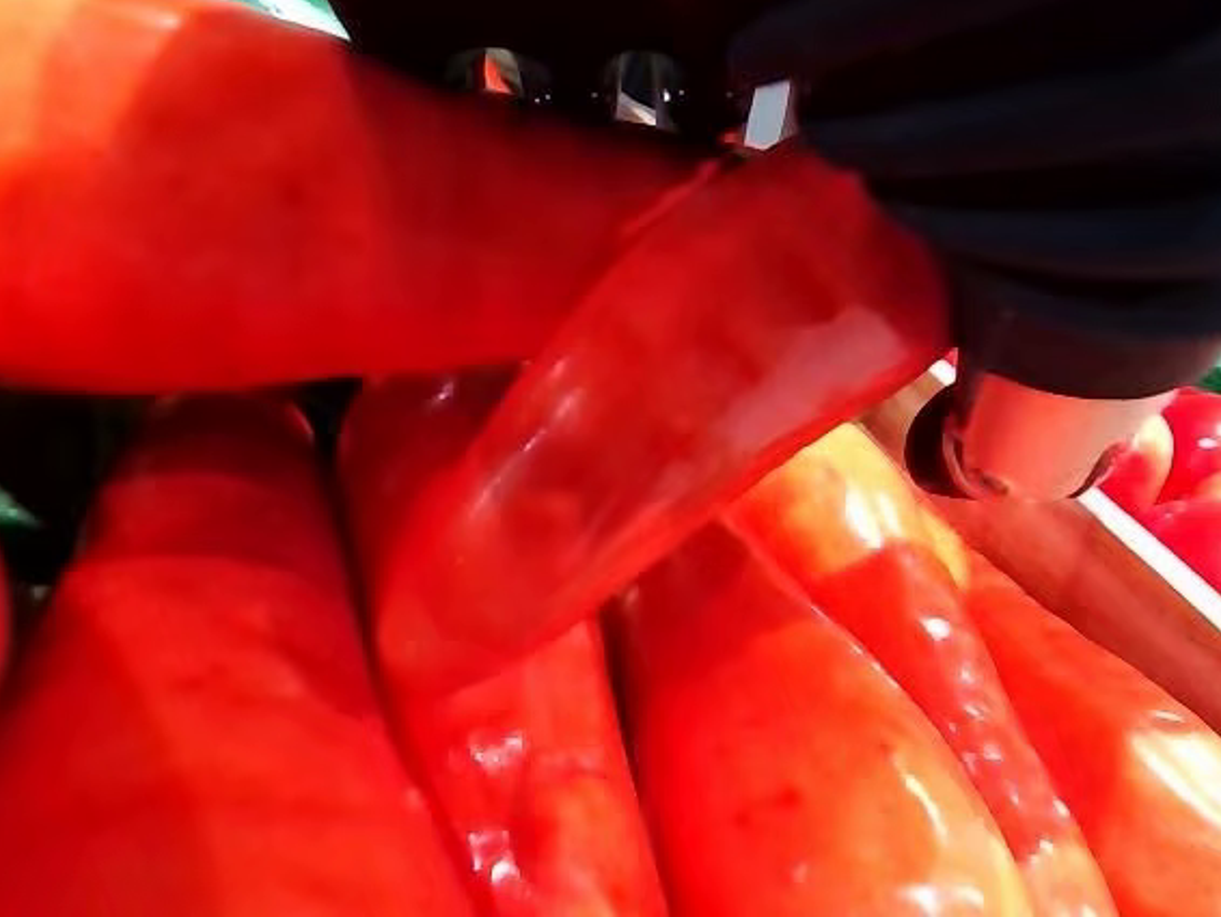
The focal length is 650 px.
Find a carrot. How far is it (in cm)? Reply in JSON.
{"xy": [199, 199], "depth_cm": 4.9}
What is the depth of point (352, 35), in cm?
6.1
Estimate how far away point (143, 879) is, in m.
0.04
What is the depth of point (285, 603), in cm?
6.2
